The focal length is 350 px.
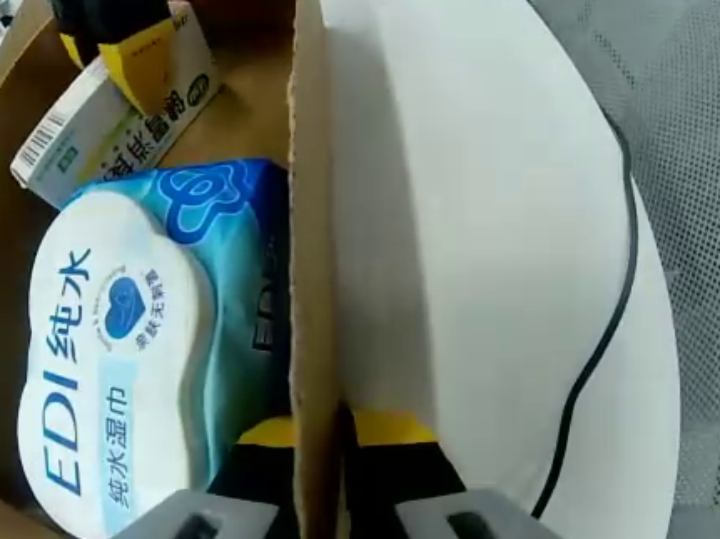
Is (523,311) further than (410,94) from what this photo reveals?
No

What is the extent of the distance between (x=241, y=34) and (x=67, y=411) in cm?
22.8

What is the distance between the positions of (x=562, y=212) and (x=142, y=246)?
166mm

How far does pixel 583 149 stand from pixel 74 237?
0.750 feet

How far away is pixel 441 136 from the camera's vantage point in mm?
159

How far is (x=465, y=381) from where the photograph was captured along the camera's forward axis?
0.408ft

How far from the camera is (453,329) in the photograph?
0.429ft

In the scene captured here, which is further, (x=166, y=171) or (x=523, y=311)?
(x=523, y=311)

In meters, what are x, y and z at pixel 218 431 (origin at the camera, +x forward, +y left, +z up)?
(0.073, 0.033, -0.039)

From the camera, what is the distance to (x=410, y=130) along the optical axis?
16.1 centimetres

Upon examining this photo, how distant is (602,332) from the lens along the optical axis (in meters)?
0.126

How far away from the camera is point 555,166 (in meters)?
0.152

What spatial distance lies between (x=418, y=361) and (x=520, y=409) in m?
0.046

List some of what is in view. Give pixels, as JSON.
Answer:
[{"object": "box wall", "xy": [306, 181]}]

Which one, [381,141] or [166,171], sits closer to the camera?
[166,171]

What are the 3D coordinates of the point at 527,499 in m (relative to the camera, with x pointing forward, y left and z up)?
(0.107, -0.068, -0.091)

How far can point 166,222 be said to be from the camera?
90 mm

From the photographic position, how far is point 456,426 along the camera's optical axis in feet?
0.391
